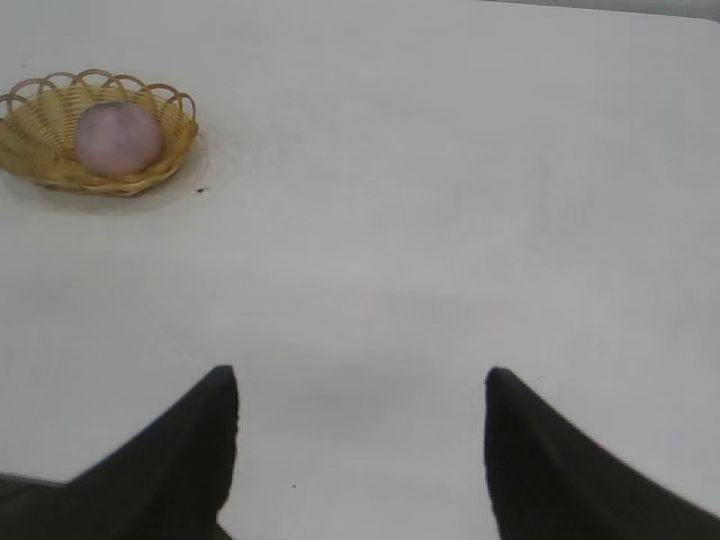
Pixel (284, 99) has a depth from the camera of 0.524 m.
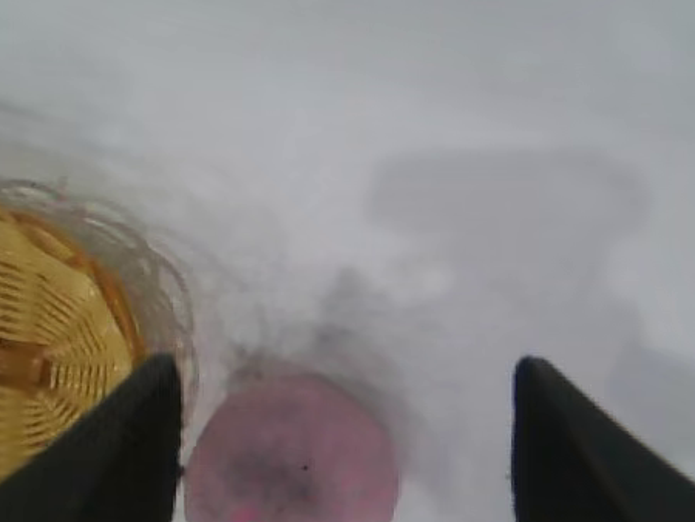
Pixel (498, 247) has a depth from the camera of 0.248 m.
